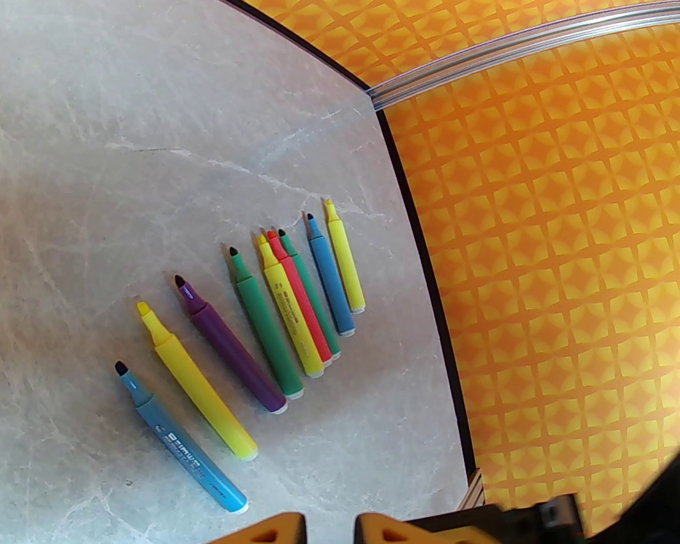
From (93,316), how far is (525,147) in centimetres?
69.0

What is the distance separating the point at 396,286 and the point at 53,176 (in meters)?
0.44

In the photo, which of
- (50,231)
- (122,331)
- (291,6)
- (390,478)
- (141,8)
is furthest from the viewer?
(291,6)

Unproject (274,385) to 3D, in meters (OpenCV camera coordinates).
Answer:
(-0.046, 0.080, 0.297)

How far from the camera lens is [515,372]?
0.68m

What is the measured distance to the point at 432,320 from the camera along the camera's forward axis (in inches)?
25.61

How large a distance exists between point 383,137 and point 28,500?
2.374 ft

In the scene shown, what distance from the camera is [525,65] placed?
25.74 inches

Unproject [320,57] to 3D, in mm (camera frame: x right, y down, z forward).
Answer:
(-26, -332, 602)

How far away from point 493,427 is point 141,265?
664 mm

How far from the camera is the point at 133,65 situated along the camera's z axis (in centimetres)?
26.9

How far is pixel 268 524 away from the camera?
0.08 metres

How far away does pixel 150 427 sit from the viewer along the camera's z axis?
0.21m

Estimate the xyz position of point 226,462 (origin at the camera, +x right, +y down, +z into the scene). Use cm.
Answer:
(-7.3, 12.3, 25.2)

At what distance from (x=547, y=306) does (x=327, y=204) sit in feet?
1.42

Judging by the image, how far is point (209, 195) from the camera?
12.24 inches

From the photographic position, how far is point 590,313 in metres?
0.62

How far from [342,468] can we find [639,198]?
0.62 meters

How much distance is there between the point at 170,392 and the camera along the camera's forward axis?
234 millimetres

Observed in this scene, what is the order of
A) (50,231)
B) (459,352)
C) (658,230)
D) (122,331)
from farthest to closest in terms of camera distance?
(459,352)
(658,230)
(122,331)
(50,231)

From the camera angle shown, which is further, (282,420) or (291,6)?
(291,6)

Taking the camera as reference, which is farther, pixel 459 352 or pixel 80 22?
pixel 459 352

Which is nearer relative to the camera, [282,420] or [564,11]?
[282,420]
